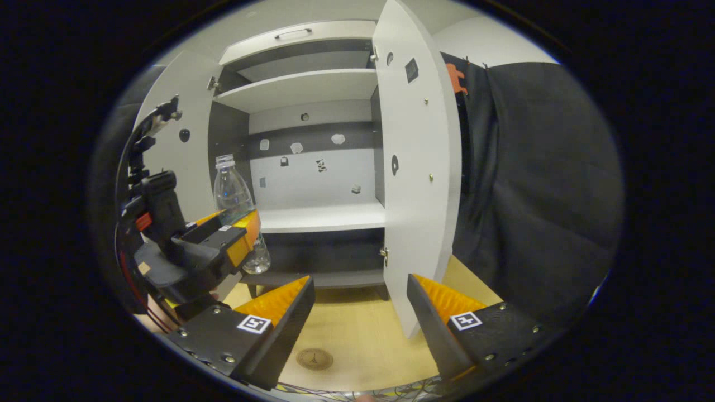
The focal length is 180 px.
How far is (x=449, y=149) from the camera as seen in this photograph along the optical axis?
13.9cm

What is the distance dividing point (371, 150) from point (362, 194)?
19.5 cm

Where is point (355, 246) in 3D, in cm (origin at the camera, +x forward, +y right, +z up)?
(65.5, -0.8, -17.7)

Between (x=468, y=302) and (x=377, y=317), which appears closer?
(x=468, y=302)

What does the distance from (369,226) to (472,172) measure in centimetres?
66.5

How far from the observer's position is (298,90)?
432mm

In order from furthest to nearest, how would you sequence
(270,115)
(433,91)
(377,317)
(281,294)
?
1. (270,115)
2. (377,317)
3. (433,91)
4. (281,294)

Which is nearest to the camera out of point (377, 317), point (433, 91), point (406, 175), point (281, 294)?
point (281, 294)

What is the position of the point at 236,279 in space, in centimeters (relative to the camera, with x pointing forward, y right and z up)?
(41.3, -37.9, -26.4)

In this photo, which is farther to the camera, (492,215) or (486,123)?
(492,215)

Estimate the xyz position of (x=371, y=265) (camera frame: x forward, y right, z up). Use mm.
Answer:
(541, 43, -220)

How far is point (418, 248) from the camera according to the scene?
23.3 centimetres

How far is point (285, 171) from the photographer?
0.621 m

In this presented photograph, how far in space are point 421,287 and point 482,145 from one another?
0.905 metres

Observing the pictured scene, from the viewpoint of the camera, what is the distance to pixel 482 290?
45.0 centimetres

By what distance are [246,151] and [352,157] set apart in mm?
416

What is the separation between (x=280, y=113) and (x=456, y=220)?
711 mm

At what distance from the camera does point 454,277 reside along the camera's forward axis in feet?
1.803

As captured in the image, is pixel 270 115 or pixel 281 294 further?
pixel 270 115

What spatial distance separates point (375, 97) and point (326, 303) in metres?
0.791

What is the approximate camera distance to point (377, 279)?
0.477 m

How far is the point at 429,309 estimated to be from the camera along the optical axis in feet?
0.278

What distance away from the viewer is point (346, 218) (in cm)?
45.2
